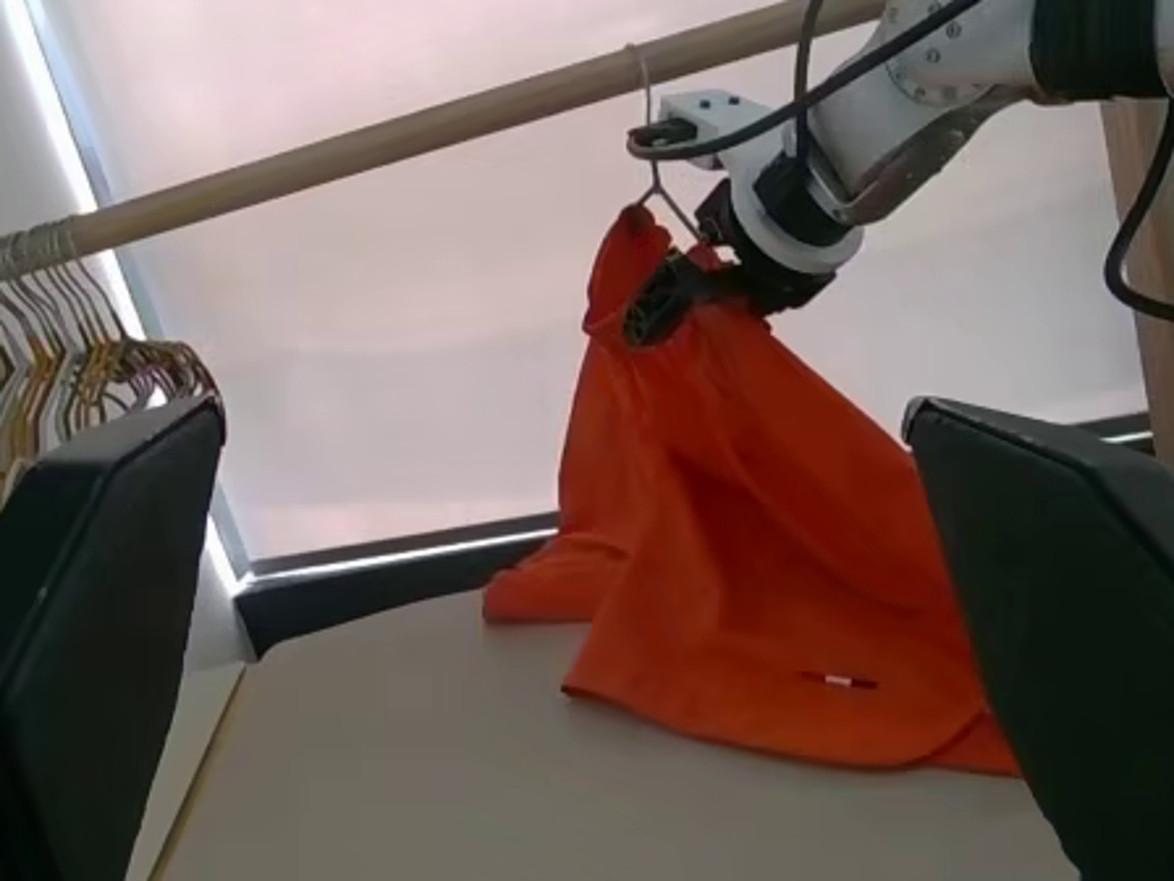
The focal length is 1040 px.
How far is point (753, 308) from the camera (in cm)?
54.4
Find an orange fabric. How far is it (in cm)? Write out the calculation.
Position in the image: (742, 549)
Endpoints: (622, 706), (878, 429)
Span in the image = sqrt((878 - 622)^2 + (706 - 429)^2) = 377 px
Real span ≈ 18.8 cm
Distance = focal length * real span / span in the image = 1040 * 18.8 / 377 = 51.9 cm
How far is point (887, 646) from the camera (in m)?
0.489
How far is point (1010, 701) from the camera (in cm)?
8.8
